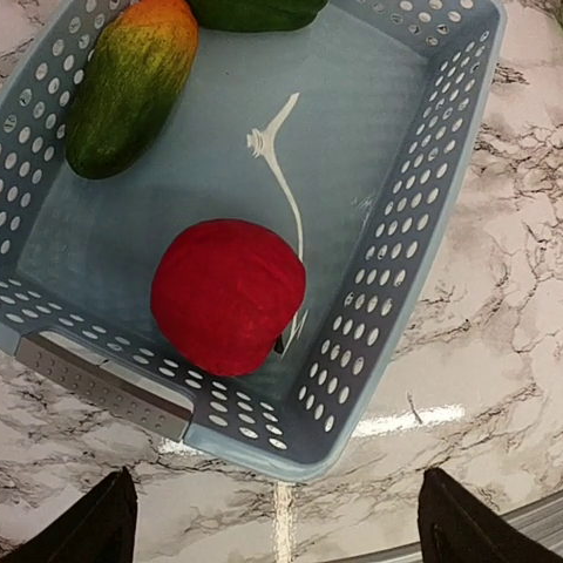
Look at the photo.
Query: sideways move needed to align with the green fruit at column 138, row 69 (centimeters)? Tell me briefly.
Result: Roughly 6.8 centimeters to the left.
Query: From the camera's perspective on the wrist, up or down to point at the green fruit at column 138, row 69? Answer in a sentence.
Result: Shift up.
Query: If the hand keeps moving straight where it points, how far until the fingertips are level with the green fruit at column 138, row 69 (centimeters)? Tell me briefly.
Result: Around 13.6 centimeters forward.
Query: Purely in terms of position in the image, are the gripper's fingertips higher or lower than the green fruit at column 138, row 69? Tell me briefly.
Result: The gripper's fingertips are lower in the image.
